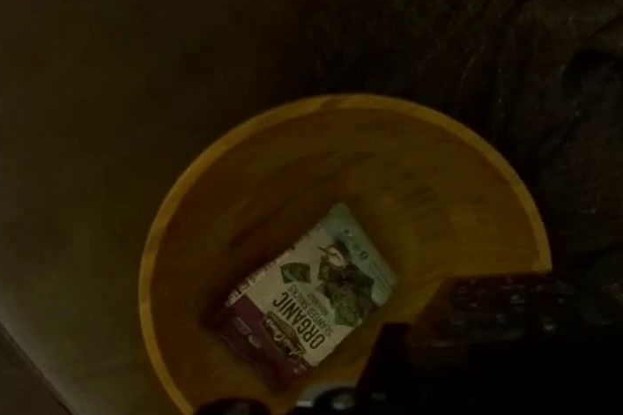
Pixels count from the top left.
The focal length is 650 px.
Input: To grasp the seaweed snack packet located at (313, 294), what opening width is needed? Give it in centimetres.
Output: Roughly 8.6 centimetres
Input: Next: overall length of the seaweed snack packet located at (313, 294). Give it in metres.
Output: Roughly 0.136 metres
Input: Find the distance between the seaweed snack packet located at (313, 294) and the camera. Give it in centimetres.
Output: Roughly 51.4 centimetres
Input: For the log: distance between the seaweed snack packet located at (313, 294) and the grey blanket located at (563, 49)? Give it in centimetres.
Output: Roughly 25.9 centimetres
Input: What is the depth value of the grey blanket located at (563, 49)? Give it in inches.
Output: Roughly 15.0 inches
